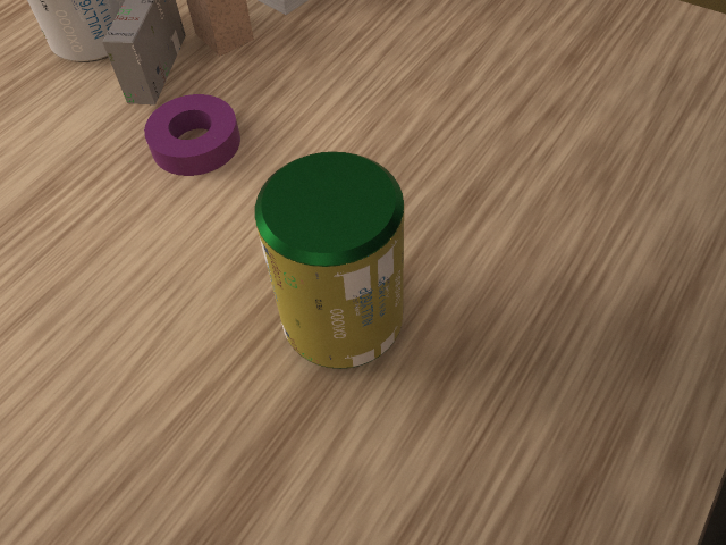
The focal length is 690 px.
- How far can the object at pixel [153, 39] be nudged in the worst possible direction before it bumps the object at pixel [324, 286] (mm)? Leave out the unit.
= 216
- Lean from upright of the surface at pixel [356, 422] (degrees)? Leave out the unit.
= 90
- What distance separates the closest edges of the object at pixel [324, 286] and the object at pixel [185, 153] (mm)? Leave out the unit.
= 124
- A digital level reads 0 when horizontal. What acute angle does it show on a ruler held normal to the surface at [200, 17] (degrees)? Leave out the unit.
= 0
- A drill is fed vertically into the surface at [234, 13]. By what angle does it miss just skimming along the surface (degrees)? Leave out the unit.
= 0
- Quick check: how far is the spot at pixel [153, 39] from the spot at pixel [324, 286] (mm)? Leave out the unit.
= 312
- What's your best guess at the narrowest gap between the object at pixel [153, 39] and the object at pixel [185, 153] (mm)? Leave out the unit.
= 25
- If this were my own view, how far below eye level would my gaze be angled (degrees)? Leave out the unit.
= 54
